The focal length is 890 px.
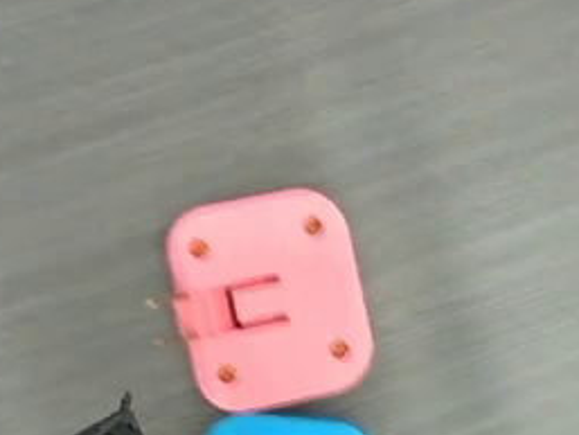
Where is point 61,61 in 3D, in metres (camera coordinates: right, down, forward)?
(-0.071, -0.049, 0.308)

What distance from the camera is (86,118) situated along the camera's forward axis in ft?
1.003

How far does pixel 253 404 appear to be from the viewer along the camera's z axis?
0.281 meters

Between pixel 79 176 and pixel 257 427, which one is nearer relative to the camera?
pixel 257 427

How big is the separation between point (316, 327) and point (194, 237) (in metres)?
0.047

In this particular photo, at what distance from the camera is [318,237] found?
28.5 centimetres

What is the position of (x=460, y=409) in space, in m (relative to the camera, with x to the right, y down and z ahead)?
(0.058, 0.065, 0.294)

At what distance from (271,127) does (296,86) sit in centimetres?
1.6

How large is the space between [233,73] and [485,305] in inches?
4.50

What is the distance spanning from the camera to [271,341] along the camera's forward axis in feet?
0.925

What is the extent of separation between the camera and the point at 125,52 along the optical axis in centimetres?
30.8

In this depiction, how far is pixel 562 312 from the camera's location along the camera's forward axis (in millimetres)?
297

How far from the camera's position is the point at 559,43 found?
30.7 centimetres

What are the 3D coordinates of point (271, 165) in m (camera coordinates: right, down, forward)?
(-0.005, -0.016, 0.303)

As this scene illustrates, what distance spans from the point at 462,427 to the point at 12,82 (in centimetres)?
18.5

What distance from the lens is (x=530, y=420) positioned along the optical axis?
0.962 feet

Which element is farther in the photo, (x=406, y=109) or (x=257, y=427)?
(x=406, y=109)

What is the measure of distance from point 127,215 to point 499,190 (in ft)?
0.407

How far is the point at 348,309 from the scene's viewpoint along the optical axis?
0.283 meters

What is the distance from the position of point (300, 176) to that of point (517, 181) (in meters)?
0.074
